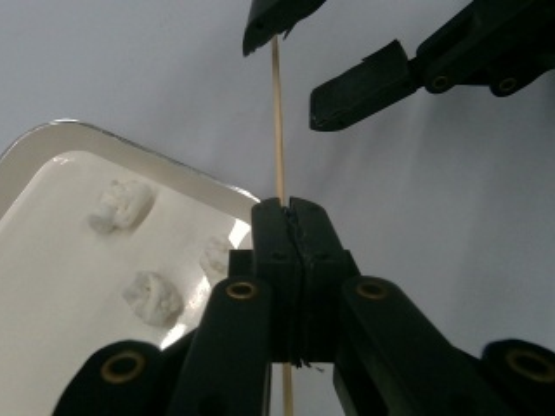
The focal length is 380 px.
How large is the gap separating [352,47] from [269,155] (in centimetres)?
8.9

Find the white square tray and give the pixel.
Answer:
(9,163)

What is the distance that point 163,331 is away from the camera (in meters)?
0.163

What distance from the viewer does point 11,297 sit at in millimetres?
167

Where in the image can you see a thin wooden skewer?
[278, 104]

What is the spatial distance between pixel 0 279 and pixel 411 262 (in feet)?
0.641

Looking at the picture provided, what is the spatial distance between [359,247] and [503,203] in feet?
0.245

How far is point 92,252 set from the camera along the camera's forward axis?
176mm

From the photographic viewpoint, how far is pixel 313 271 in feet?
0.258

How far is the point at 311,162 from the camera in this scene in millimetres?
200

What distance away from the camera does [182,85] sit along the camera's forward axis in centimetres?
21.8

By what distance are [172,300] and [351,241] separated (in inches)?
3.42

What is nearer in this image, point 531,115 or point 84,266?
point 84,266

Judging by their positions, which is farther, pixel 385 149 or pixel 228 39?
pixel 228 39

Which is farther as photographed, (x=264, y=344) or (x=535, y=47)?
(x=535, y=47)

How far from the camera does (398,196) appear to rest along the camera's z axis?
0.193 m

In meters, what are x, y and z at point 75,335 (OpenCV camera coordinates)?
(-0.091, 0.057, 0.162)

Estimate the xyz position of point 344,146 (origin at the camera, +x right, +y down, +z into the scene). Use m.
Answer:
(0.035, -0.033, 0.203)

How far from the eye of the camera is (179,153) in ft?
0.657
